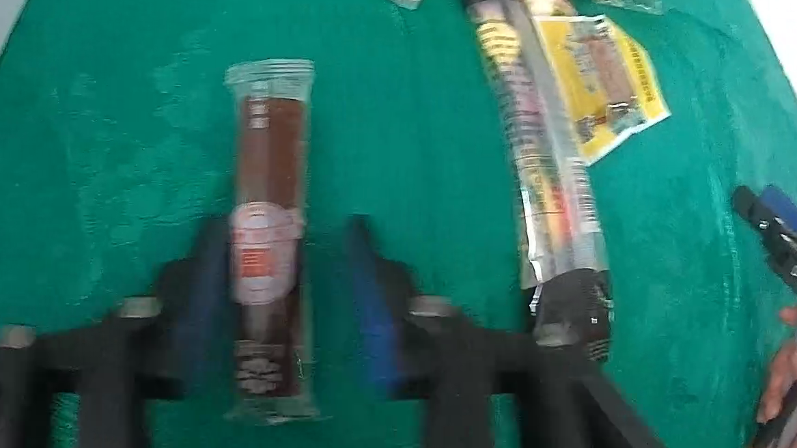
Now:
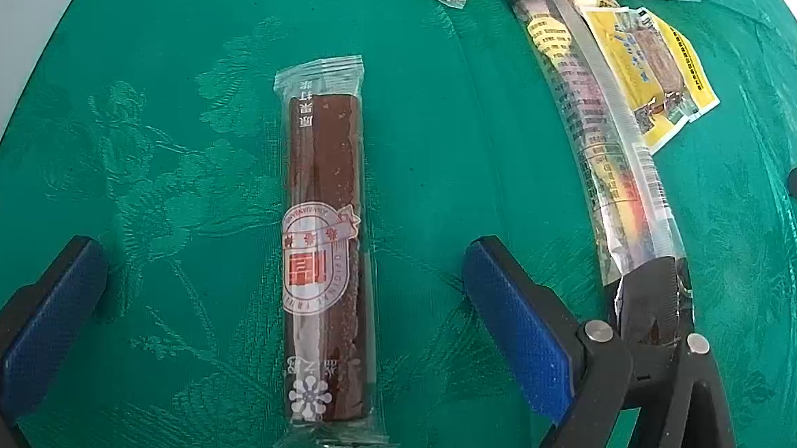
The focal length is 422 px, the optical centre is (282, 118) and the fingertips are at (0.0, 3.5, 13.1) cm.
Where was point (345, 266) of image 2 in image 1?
[292, 263]
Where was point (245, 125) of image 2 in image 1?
[197, 120]
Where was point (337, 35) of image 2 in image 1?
[291, 31]
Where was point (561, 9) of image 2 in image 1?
[514, 16]
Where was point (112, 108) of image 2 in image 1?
[73, 99]
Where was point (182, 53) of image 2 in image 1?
[140, 45]
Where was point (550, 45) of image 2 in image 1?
[498, 52]
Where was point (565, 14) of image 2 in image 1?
[517, 21]
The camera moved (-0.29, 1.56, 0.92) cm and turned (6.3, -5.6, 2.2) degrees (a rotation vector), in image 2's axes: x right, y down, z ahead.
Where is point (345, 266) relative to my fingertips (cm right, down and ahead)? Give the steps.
Match in image 1: (292, 263)
Lens distortion: small
Corrected for the turn = (292, 263) rotated by (-6.3, 5.6, -2.2) degrees = (342, 317)
Parallax in y = 317 - 266 = 51 px
Pixels from centre = 317 - 118 = 199 px
Depth = (focal length * move down - pixels from centre * move ahead) / parallax = (422 * 1.56 - 199 * 0.92) / 51 = (658.32 - 183.08) / 51 = 475.24 / 51 = 9.3 cm
Right of the camera: about 1.5 cm
Down from the camera: about 3.5 cm
From the fingertips = (right, down, depth) - fingertips = (1.5, 3.5, 9.3) - (0.0, 3.5, 13.1) = (1.5, 0.0, -3.8) cm
Between the fingers? maybe
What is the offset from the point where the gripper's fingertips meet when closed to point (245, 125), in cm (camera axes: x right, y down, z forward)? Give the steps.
Match in image 1: (197, 120)
Lens distortion: small
Corrected for the turn = (197, 120) rotated by (-6.3, 5.6, -2.2) degrees = (240, 169)
Parallax in y = 169 - 125 = 44 px
Pixels from centre = 169 - 118 = 51 px
Depth = (focal length * move down - pixels from centre * move ahead) / parallax = (422 * 1.56 - 51 * 0.92) / 44 = (658.32 - 46.92) / 44 = 611.4 / 44 = 13.9 cm
Right of the camera = (x - centre x) * depth / focal length = (245 - 282) * 13.9 / 422 = -1.2 cm
Down from the camera = (y - centre y) * depth / focal length = (125 - 118) * 13.9 / 422 = 0.2 cm
From the fingertips = (right, down, depth) - fingertips = (-1.2, 0.2, 13.9) - (0.0, 3.5, 13.1) = (-1.2, -3.3, 0.8) cm
Between the fingers? no
